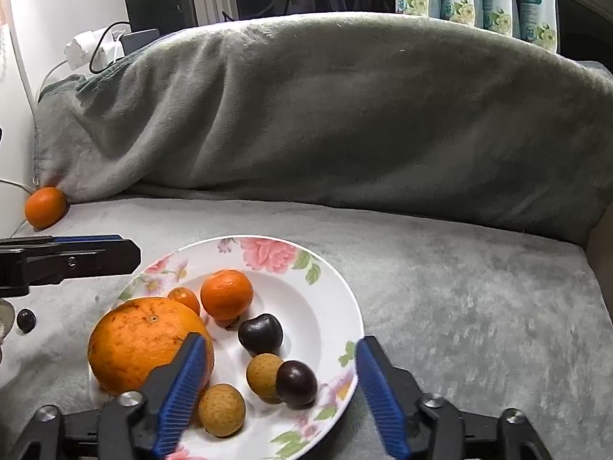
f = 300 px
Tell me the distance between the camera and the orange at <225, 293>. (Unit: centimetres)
19.5
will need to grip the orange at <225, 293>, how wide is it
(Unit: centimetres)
3.5
